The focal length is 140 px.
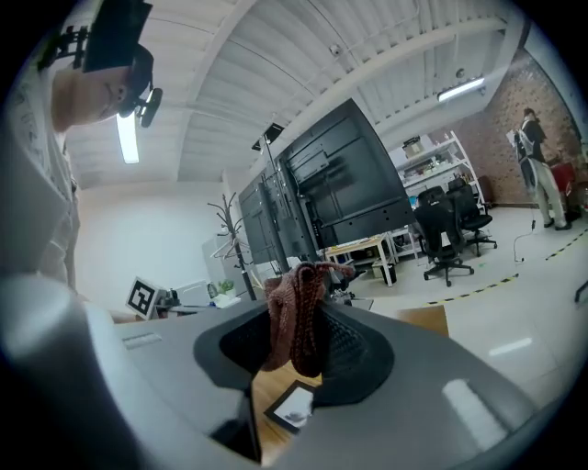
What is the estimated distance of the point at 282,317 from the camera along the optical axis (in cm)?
8.7

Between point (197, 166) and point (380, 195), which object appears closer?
point (380, 195)

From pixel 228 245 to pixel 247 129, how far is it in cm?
178.1

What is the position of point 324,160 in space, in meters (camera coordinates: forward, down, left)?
(0.556, -0.321, -0.124)

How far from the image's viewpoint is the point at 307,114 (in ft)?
5.496

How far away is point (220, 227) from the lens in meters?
2.243

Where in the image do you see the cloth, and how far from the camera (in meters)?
[296, 311], 0.088 meters

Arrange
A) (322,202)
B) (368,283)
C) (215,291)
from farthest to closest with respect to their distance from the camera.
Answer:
(368,283) → (215,291) → (322,202)

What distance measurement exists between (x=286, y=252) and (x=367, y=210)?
20.84 inches

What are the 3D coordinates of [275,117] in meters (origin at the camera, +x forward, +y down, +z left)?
(1.674, -1.718, 0.308)

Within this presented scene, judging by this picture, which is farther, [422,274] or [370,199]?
[422,274]

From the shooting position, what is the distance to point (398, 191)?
1.540ft

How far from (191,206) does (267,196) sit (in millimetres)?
1991

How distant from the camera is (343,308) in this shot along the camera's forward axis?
0.281ft

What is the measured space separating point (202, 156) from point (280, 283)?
268.5 centimetres

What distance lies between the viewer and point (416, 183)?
2.188m

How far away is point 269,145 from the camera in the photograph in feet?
2.574

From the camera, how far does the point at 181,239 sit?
1756 mm
